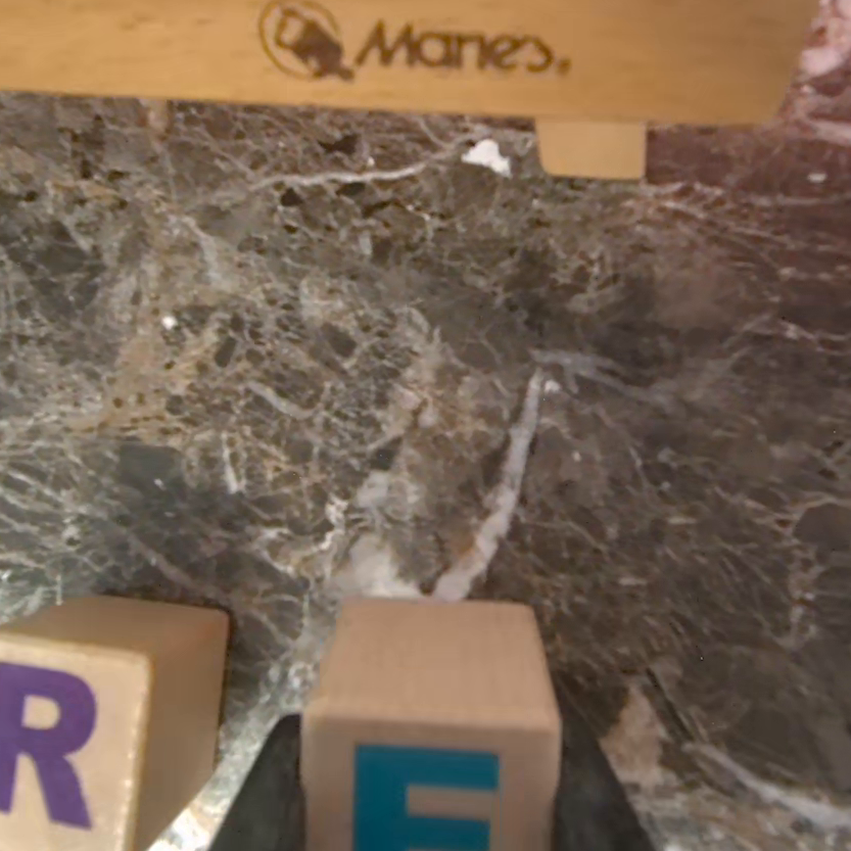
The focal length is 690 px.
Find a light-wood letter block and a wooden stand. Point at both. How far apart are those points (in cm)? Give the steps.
Light-wood letter block: pixel (429, 716), depth: about 7.7 cm
Wooden stand: pixel (606, 10), depth: about 7.5 cm
Difference across the image: about 7.5 cm
Depth difference = 7.7 - 7.5 = 0.2 cm
Straight-line distance = sqrt(difference across the image^2 + depth difference^2) = sqrt(7.5^2 + 0.2^2) = 7.5 cm
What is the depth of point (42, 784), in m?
0.101
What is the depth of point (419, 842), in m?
0.076
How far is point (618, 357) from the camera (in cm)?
12.6
